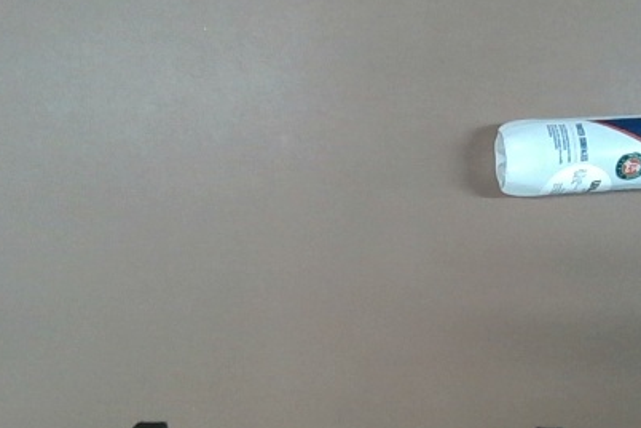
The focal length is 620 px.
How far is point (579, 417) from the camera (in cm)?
68.7
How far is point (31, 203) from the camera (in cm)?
65.1
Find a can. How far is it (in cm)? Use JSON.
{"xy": [557, 157], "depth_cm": 57.7}
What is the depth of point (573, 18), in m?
0.633
